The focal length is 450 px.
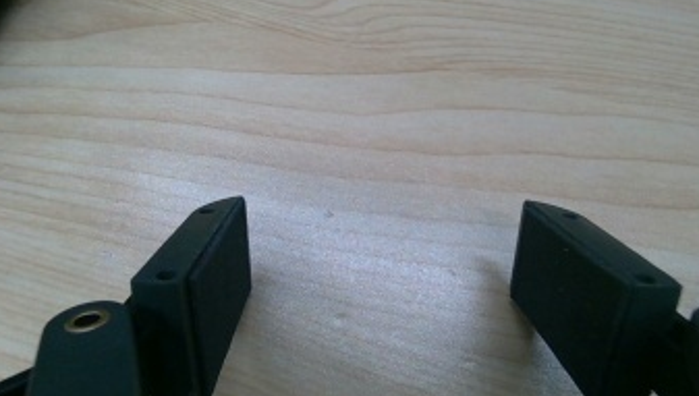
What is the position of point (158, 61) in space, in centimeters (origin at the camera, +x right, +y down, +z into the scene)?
(-6.0, -4.3, 14.4)

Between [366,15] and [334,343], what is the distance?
0.366 feet

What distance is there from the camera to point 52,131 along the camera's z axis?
129mm

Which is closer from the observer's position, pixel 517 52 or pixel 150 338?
pixel 150 338

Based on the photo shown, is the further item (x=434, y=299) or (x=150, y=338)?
(x=434, y=299)

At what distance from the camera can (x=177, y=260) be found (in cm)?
6.9

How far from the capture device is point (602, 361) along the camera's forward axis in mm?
69

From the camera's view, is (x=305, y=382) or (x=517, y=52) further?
(x=517, y=52)

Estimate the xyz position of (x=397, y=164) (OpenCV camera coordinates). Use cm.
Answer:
(1.4, -0.9, 12.9)

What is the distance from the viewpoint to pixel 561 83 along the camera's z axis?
0.15 metres

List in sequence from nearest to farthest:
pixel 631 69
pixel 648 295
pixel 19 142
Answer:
pixel 648 295
pixel 19 142
pixel 631 69

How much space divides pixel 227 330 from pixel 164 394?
15 mm

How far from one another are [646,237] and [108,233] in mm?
141

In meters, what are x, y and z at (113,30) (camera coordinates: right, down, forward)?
(-0.079, -0.056, 0.150)

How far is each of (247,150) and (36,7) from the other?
99 millimetres

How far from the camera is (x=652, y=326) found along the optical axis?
2.57 inches

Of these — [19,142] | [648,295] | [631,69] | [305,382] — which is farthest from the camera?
[631,69]

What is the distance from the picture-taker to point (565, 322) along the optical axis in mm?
78

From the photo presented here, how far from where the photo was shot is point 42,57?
0.471 ft

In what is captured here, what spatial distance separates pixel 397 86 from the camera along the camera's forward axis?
0.467 ft

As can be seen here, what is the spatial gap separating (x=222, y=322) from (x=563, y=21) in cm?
15.2

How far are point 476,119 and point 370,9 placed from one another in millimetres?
57

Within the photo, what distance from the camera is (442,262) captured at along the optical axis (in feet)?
0.38
